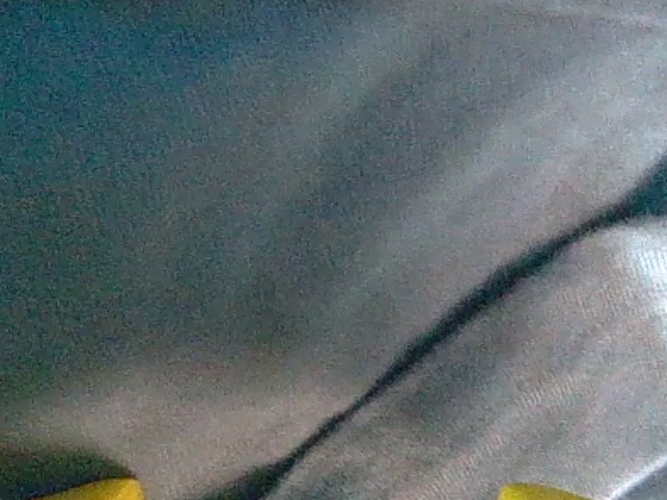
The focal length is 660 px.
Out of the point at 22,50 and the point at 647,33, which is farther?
the point at 647,33

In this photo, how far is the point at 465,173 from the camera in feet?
0.279

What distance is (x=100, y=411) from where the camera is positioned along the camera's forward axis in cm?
7.8

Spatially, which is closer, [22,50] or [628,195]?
[22,50]

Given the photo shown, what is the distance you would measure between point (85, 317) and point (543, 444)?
0.077m

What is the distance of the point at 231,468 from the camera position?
0.300ft

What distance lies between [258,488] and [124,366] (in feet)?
0.104

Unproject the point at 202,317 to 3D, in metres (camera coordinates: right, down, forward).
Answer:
(-0.016, 0.008, 0.078)

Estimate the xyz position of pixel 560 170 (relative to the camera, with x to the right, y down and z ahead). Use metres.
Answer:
(0.032, -0.011, 0.093)

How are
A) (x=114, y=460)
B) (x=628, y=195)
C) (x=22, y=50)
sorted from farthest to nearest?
(x=628, y=195) > (x=114, y=460) > (x=22, y=50)

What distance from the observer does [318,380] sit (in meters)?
0.090

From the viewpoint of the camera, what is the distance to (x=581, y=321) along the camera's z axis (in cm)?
10.4

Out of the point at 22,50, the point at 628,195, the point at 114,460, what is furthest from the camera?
the point at 628,195

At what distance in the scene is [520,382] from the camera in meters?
0.103

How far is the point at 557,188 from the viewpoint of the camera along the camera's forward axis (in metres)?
0.095

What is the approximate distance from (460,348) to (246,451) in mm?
35

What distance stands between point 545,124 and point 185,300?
0.168ft

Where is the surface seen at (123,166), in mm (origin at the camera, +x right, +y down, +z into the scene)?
(-22, -9, 68)

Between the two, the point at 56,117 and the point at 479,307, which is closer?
the point at 56,117

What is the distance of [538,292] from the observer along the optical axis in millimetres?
103

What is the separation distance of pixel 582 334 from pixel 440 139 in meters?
0.045

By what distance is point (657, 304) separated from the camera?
0.108 meters

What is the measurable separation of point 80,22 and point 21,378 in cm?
3.9
